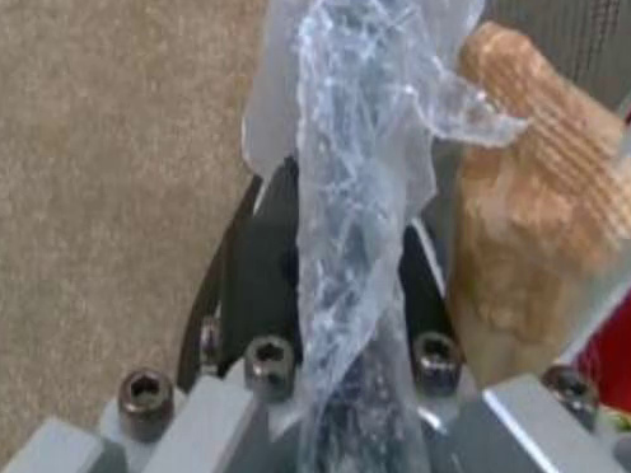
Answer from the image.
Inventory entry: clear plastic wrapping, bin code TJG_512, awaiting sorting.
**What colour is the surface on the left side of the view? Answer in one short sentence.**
The surface on the left is brown.

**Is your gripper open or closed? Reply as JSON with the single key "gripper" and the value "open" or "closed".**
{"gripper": "closed"}

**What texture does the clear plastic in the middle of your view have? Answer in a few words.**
Crumpled and wrinkled

**Tell me the distance between the camera and the spot seen at 538,195.**
Somewhere near 147 millimetres.

**What distance is there between the surface at 180,144 and the spot seen at 538,195?**
roughly 341 millimetres

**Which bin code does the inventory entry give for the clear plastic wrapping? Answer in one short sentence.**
The bin code is TJG_512.

